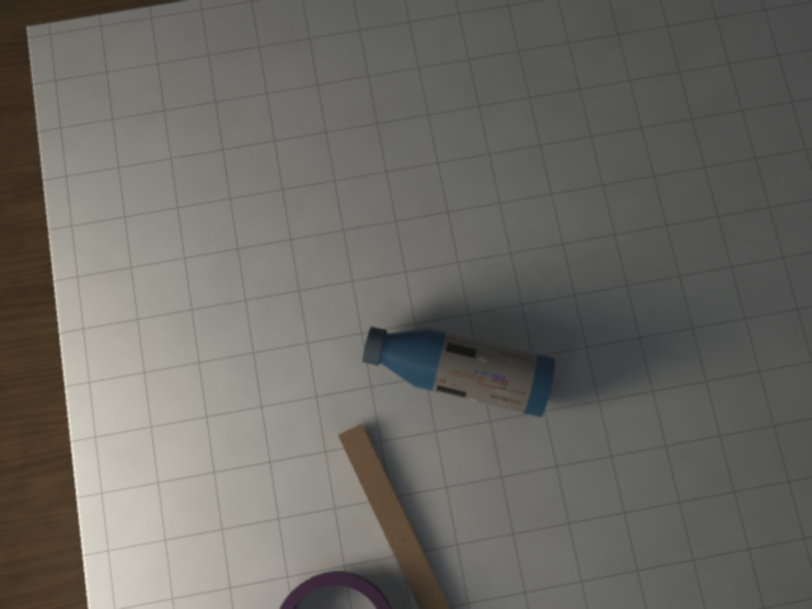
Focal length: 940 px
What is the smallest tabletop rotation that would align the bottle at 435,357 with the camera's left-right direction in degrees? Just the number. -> 14
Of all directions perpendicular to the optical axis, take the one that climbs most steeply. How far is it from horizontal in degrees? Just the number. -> 12
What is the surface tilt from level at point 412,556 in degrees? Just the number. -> 0
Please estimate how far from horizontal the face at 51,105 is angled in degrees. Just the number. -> 0
